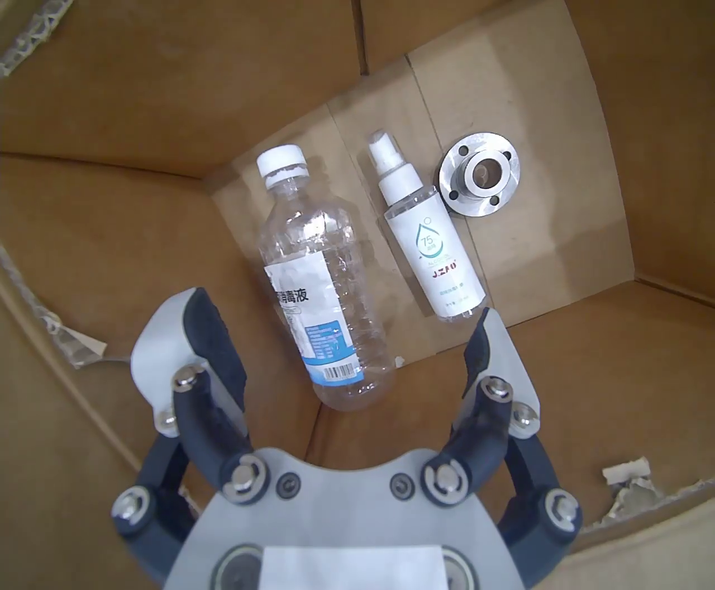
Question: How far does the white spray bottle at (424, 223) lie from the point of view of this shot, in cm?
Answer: 17.6 cm

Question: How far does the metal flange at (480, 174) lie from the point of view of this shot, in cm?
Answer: 18.5 cm

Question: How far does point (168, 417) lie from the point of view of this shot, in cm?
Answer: 7.4 cm

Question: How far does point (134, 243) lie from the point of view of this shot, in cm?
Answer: 13.7 cm

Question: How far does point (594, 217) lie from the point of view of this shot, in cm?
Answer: 19.1 cm

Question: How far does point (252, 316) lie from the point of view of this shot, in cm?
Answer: 21.2 cm

